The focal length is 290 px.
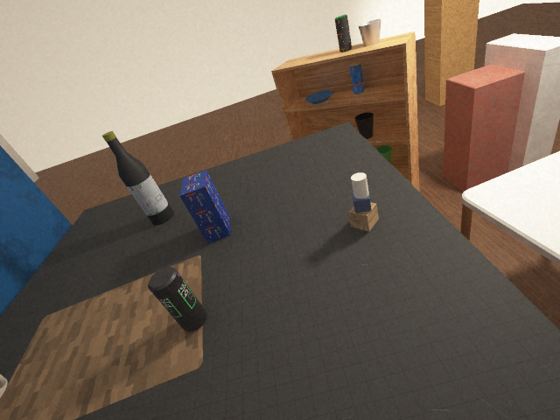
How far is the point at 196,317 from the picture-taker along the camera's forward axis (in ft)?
1.813

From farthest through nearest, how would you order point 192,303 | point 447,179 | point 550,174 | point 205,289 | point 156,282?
1. point 447,179
2. point 550,174
3. point 205,289
4. point 192,303
5. point 156,282

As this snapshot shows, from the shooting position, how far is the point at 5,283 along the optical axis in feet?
3.063

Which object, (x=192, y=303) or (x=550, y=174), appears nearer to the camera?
(x=192, y=303)

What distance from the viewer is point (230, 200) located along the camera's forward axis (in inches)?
36.60

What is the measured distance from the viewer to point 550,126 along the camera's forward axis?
4.242ft

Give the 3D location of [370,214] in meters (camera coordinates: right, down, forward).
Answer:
(0.193, 0.010, 0.627)

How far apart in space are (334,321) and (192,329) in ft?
0.884

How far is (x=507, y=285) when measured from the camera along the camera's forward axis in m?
0.461

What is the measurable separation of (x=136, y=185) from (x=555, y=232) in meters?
1.095

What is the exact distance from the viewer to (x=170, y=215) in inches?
37.34

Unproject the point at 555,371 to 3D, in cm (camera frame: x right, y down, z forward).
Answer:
(33.7, 19.8, 36.0)

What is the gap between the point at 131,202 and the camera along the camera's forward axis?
1146mm

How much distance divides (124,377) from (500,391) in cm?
58.3

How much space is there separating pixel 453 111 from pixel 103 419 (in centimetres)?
169.3

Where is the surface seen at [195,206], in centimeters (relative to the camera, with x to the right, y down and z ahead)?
(-20.6, -0.7, 71.7)

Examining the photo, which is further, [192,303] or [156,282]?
[192,303]

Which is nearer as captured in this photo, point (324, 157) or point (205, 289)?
point (205, 289)

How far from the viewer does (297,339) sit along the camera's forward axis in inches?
19.39

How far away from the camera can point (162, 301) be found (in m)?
0.510

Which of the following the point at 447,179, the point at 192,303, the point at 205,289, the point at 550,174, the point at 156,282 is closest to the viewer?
the point at 156,282

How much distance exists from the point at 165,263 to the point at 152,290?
283 mm

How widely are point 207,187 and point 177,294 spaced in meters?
0.287
